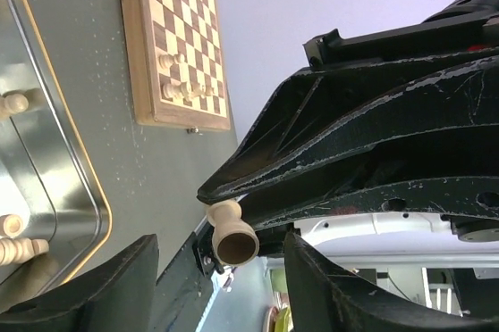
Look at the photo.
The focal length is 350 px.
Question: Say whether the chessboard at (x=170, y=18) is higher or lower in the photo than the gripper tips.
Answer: Higher

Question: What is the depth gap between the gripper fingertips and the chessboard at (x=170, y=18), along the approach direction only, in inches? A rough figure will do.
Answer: 15 inches

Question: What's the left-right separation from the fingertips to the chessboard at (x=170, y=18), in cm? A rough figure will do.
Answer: Left: 6 centimetres

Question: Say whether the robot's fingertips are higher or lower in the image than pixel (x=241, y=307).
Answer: Higher

